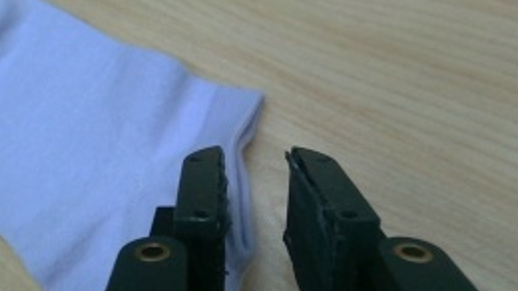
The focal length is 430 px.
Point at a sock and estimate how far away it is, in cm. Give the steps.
Position in the image: (50, 118)
Edges: (21, 258), (114, 40)
Size in the image = √((114 - 21)² + (258 - 40)²) = 237 px
Actual size ≈ 8.8 cm
Depth = focal length · actual size / size in the image = 430 · 8.8 / 237 = 16.0 cm
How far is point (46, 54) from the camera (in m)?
0.17
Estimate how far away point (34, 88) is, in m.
0.17
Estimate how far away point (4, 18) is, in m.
0.18
